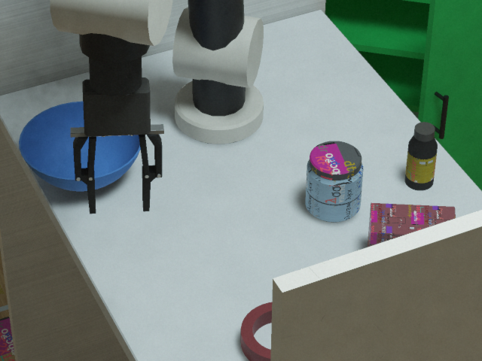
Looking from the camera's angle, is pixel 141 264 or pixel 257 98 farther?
pixel 257 98

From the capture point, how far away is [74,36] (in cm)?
246.8

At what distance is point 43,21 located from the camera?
2.423m

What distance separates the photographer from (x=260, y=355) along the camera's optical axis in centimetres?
201.4

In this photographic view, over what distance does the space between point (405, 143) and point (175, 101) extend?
0.366 metres

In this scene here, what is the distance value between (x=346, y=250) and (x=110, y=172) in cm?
36.0

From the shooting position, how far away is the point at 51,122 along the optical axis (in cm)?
234.9

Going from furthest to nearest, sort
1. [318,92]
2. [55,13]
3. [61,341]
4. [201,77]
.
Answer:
1. [61,341]
2. [318,92]
3. [201,77]
4. [55,13]

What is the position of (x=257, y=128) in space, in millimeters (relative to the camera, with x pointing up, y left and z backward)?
(81, -25, -2398)

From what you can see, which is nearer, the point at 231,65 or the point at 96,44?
the point at 96,44

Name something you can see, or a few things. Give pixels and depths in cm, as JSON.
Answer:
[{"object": "bottle", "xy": [421, 157], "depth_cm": 225.7}]

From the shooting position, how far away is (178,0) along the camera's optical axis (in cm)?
251.5

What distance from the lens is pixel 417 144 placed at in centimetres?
225.0

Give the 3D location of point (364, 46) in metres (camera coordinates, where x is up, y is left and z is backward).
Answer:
(0.302, -0.278, -3.445)

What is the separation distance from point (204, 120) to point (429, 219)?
0.419 m

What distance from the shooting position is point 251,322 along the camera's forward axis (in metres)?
2.059

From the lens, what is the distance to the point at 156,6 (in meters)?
1.732

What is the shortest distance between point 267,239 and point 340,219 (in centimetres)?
11.2
